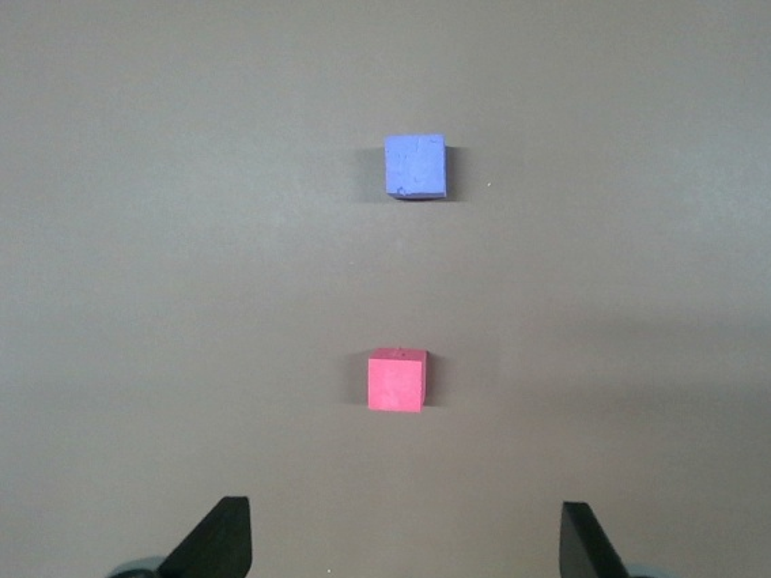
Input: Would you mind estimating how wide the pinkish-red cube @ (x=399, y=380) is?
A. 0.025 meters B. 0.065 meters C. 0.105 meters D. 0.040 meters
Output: B. 0.065 meters
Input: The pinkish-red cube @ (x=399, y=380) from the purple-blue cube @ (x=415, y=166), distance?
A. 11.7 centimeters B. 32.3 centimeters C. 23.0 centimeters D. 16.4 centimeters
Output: C. 23.0 centimeters
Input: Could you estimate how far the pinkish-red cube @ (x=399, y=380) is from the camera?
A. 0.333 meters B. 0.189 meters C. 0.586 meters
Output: C. 0.586 meters
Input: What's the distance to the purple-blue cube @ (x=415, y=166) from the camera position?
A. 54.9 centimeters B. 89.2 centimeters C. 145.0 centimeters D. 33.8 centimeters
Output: A. 54.9 centimeters
